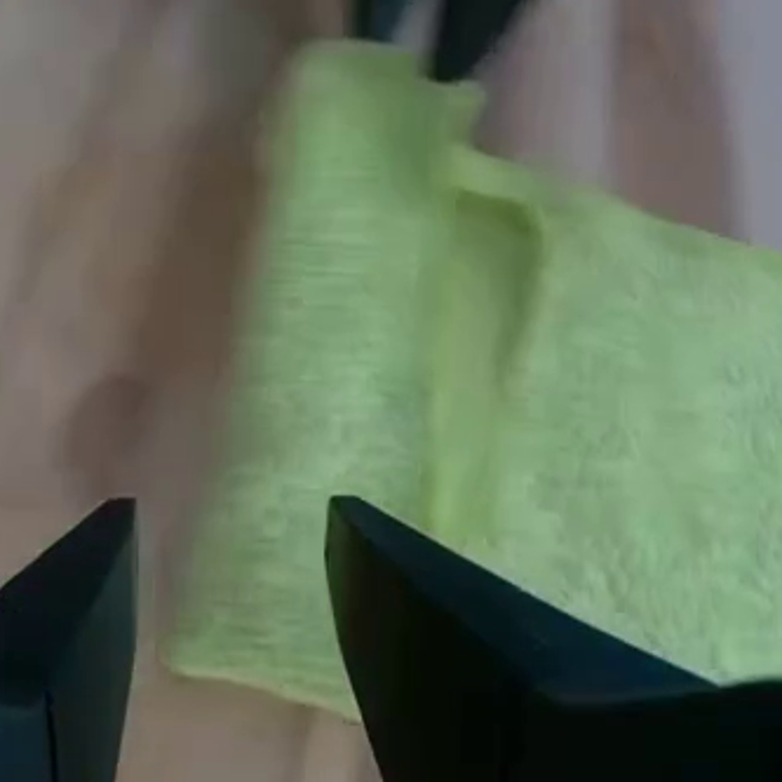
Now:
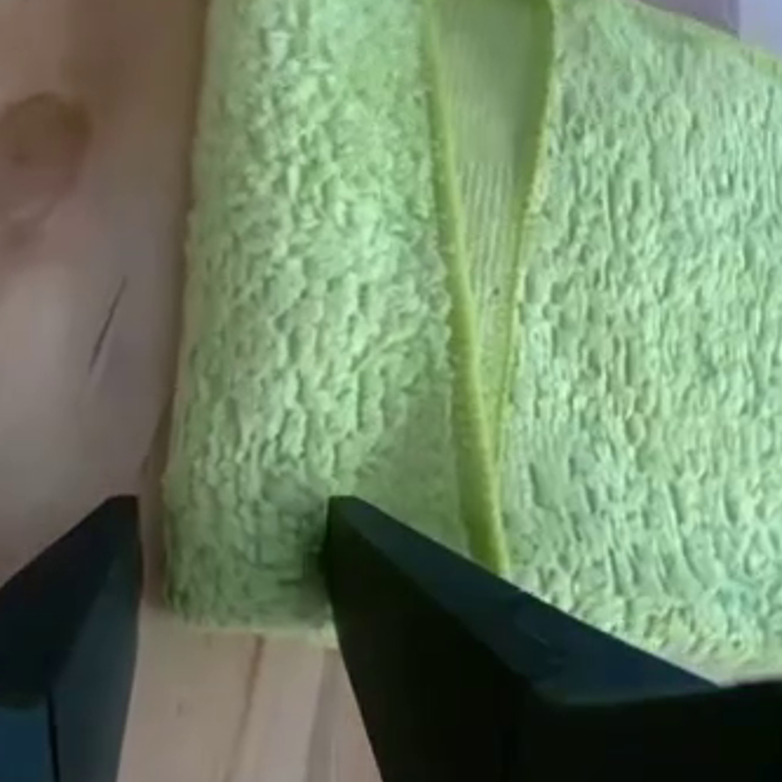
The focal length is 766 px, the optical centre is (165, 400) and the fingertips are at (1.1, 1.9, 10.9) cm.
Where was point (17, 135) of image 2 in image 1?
[98, 409]
